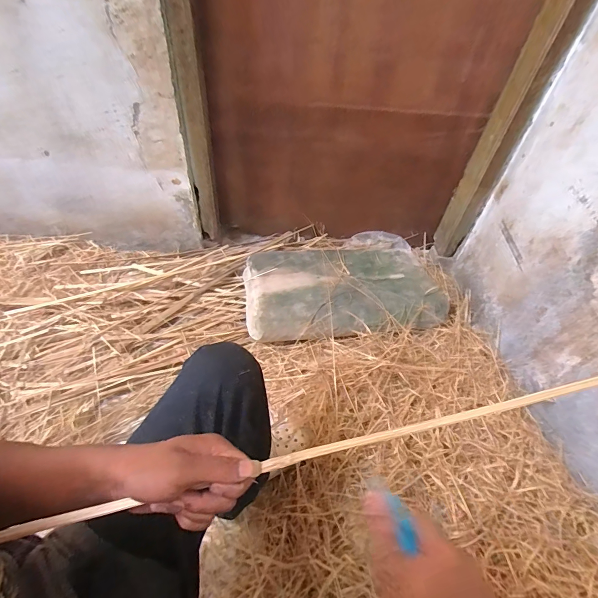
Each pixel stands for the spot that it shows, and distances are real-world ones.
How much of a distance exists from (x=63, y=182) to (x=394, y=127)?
1.028m

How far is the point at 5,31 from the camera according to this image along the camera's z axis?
820 millimetres

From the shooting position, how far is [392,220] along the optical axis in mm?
1320

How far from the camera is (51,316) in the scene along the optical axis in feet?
3.430

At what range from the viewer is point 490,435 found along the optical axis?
2.735 feet

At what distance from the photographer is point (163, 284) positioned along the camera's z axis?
116.8cm

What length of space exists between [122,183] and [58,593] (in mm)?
1006

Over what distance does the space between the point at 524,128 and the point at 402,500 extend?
981mm

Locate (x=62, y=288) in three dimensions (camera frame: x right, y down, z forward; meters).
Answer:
(-0.749, -0.032, 1.142)

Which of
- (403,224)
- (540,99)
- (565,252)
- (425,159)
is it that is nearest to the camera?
(565,252)

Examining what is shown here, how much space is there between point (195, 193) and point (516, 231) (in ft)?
3.124

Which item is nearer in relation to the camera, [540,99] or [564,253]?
[564,253]

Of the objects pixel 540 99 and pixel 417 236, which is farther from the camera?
pixel 417 236

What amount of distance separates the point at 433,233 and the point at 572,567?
40.50 inches

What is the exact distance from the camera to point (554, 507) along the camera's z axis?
2.142 ft

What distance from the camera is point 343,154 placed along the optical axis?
3.856 feet

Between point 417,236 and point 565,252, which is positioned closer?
point 565,252

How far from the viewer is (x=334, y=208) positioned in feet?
4.265

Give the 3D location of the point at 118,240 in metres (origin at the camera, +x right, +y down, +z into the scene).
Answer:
(-0.643, -0.208, 1.285)

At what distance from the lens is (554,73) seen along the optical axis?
2.838 ft

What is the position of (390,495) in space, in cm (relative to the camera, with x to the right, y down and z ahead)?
(19.5, 42.1, 77.2)

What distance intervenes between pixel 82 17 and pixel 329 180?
0.764 m

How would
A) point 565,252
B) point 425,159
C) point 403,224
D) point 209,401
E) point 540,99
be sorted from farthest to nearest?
point 403,224, point 425,159, point 540,99, point 565,252, point 209,401
